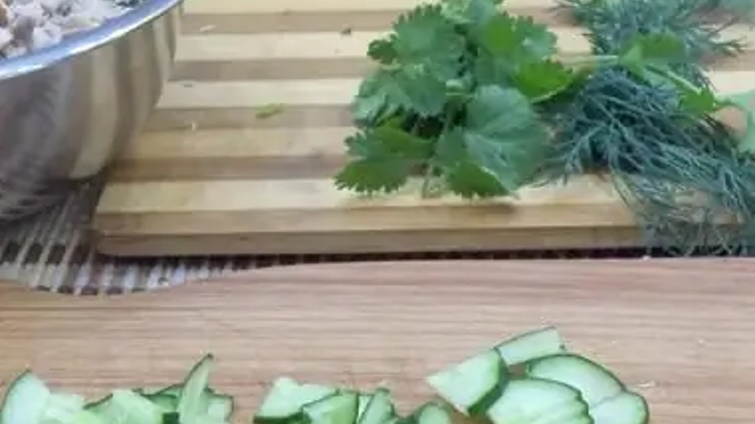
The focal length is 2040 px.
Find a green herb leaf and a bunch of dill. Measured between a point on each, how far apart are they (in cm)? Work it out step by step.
Green herb leaf: at (492, 145), depth ~ 67.1 cm
Bunch of dill: at (658, 107), depth ~ 68.7 cm
Gap across the image ~ 5.9 cm
Depth gap = 68.7 - 67.1 = 1.6 cm
Total distance = sqrt(gap across the image**2 + depth gap**2) = sqrt(5.9**2 + 1.6**2) = 6.1 cm
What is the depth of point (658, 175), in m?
0.668
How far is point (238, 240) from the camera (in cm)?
66.5
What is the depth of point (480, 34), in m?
0.699
